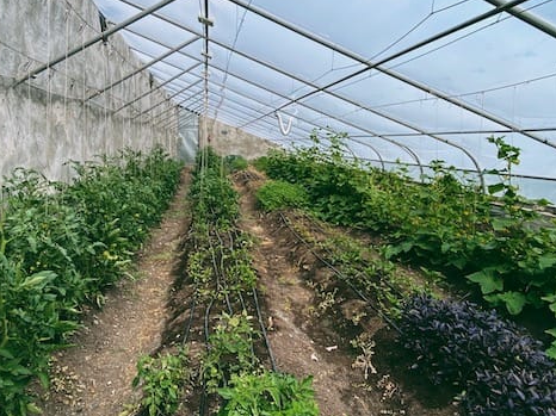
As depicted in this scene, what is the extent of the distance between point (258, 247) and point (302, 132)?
10.5 m

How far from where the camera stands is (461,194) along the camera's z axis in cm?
500

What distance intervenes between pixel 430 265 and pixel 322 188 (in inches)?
154

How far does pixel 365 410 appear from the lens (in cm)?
297

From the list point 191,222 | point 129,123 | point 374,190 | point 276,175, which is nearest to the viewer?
point 374,190

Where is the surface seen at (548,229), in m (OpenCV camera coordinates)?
(2.46, 0.17, 3.61)

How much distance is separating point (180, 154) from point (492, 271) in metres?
20.2

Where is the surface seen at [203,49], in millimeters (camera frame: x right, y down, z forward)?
(-1656, -3542, 8140)

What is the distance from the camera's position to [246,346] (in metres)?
2.85

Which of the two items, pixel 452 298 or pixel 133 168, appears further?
pixel 133 168

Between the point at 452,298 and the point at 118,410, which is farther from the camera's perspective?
the point at 452,298

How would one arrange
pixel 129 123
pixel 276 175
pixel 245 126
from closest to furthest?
pixel 129 123, pixel 276 175, pixel 245 126

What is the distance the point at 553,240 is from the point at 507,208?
1.55ft

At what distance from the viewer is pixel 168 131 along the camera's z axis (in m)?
18.7

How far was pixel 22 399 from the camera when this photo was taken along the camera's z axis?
2.33 m

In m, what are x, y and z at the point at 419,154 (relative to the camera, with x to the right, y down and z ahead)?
(3.82, -1.51, 10.39)

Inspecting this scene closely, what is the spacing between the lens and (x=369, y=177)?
7.41 metres

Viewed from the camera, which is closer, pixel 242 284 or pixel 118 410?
pixel 118 410

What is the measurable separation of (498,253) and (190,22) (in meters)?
6.09

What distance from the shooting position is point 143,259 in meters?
5.79

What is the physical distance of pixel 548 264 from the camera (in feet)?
10.4

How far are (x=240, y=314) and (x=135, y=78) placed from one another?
27.5 feet

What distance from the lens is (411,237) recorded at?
4931mm
